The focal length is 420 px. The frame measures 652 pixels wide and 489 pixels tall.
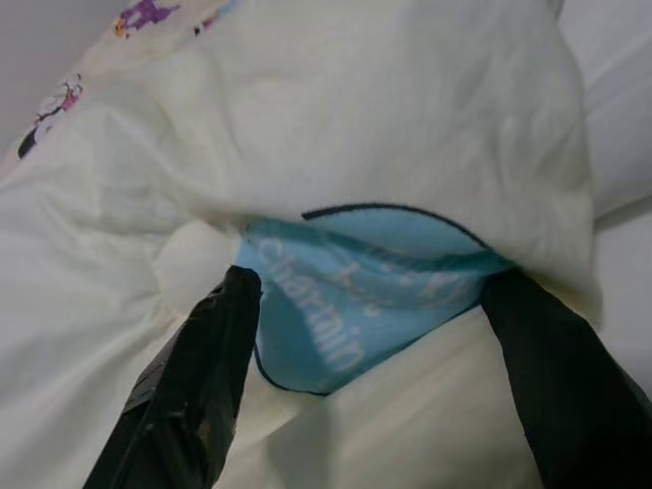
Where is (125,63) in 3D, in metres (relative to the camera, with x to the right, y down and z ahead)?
(-0.347, -0.306, 0.700)

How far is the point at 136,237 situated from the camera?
14.8cm

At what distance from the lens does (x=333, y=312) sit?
11.4 centimetres

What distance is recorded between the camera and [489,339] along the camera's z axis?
10.0cm

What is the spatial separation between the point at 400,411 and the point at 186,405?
0.197ft

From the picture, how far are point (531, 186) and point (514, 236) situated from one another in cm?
1.5

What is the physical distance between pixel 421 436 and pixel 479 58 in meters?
0.094

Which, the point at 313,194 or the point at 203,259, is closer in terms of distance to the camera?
the point at 313,194

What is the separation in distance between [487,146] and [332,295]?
0.178 ft

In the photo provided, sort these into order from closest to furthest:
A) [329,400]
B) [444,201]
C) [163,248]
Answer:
[444,201]
[329,400]
[163,248]

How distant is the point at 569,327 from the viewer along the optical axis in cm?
7.8

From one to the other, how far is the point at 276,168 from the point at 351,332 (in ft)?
0.161

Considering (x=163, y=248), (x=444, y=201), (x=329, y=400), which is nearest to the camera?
(x=444, y=201)

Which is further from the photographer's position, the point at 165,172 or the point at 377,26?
the point at 165,172

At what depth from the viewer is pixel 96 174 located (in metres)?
0.146

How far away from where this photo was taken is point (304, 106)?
103 mm

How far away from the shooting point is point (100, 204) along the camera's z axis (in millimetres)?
149

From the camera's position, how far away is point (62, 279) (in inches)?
6.03

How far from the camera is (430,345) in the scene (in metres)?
0.106

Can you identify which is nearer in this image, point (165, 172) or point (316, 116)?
point (316, 116)

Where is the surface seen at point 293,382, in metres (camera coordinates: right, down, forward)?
(-0.011, 0.041, 0.122)

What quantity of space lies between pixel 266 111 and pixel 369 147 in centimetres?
3.4

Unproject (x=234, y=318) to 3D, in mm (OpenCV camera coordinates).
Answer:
(-20, 16, 87)
